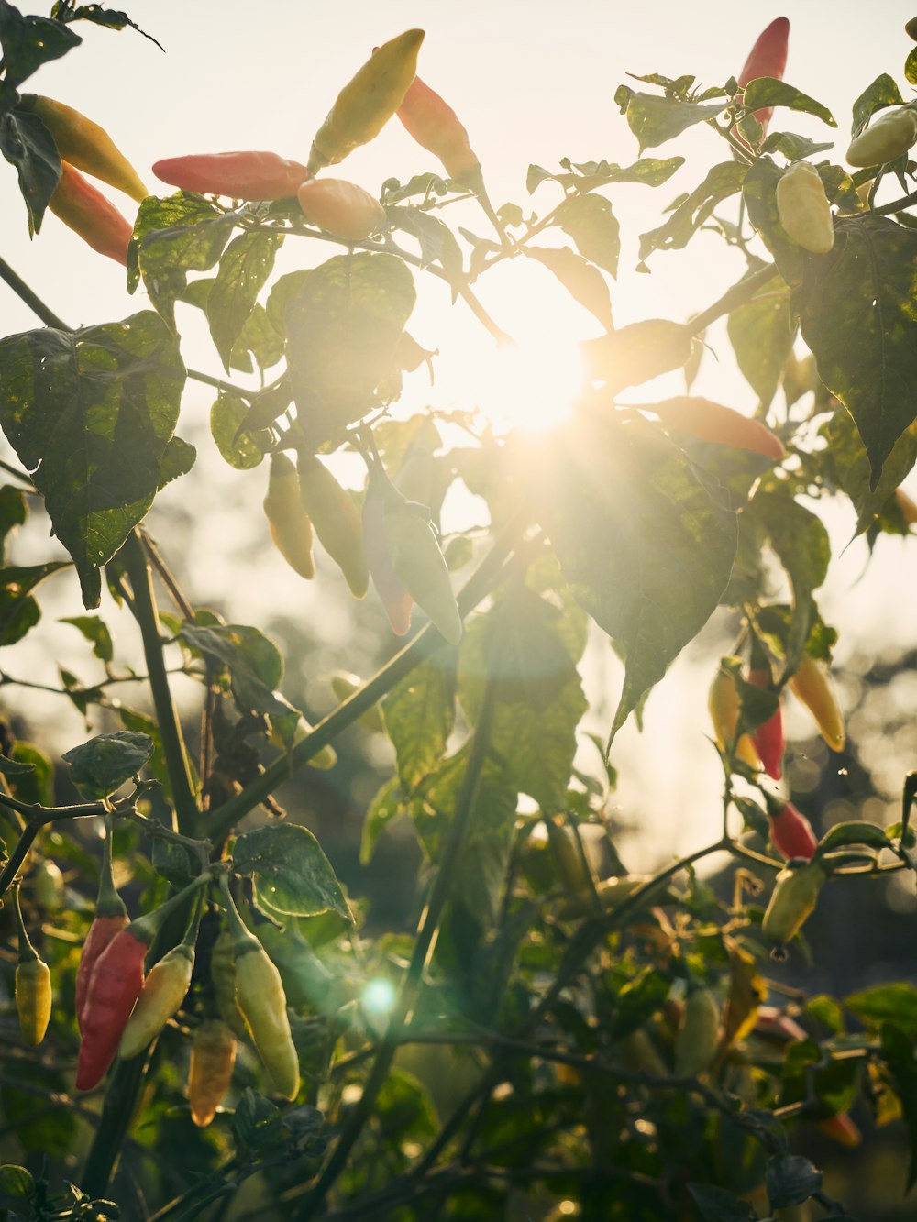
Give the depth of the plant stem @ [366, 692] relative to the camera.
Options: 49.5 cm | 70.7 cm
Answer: 49.5 cm
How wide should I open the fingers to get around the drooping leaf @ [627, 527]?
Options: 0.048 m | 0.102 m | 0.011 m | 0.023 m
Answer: 0.048 m
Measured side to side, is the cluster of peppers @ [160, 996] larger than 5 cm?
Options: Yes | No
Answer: Yes
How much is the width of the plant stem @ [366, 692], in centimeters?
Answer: 0.7 cm
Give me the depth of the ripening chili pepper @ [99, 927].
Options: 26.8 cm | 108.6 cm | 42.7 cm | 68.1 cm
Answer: 42.7 cm
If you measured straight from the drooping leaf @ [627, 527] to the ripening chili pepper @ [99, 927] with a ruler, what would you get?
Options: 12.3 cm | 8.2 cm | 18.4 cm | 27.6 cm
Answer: 18.4 cm
